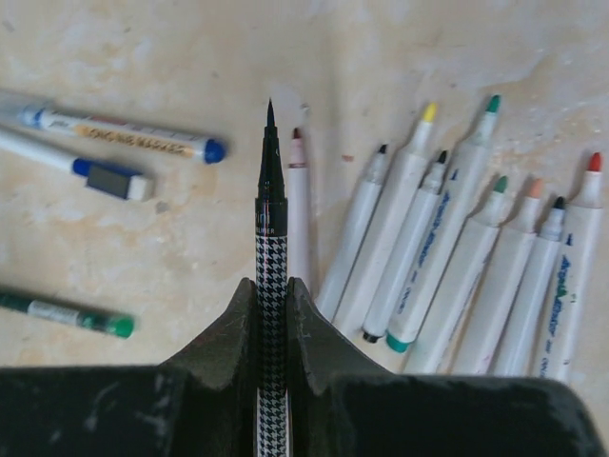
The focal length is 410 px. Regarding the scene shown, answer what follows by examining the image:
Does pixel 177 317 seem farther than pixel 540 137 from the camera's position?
Yes

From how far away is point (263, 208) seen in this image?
11.8 cm

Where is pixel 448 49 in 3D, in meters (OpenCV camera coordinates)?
(0.057, -0.071, 0.165)

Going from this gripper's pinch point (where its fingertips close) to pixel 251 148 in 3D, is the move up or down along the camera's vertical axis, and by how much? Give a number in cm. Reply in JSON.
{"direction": "up", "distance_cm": 5.8}

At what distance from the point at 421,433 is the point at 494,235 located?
0.154 meters

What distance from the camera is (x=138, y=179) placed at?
0.189 metres

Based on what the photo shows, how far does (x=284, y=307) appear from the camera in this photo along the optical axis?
0.116 m

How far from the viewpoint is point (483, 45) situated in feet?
0.532

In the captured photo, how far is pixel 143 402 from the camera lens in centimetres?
3.2

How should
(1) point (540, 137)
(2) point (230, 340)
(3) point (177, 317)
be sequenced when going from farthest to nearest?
(3) point (177, 317), (1) point (540, 137), (2) point (230, 340)

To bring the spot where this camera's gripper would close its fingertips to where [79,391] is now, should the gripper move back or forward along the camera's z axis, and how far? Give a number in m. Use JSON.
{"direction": "back", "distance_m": 0.116}

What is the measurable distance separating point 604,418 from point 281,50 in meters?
0.210

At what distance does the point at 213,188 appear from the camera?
19.3 centimetres

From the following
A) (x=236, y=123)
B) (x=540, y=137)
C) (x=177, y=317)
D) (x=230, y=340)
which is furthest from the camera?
(x=177, y=317)

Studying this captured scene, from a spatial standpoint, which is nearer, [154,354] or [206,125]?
[206,125]

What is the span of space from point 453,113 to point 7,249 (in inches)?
9.49

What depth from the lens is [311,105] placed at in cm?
17.8

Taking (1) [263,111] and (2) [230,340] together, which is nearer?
(2) [230,340]

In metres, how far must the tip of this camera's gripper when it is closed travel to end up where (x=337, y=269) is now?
0.043

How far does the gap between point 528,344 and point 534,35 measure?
12.3 centimetres

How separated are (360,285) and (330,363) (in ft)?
0.340

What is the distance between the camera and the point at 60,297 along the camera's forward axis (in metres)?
0.222

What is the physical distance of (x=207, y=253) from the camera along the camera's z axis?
0.656ft

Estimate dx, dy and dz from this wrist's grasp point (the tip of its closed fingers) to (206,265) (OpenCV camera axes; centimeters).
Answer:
(-3.8, -0.3, 5.3)

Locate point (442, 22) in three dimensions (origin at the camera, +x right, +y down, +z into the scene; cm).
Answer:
(5.4, -8.1, 16.3)

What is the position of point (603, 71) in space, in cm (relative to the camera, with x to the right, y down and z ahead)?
(11.1, -5.8, 15.7)

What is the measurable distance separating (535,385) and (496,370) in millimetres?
161
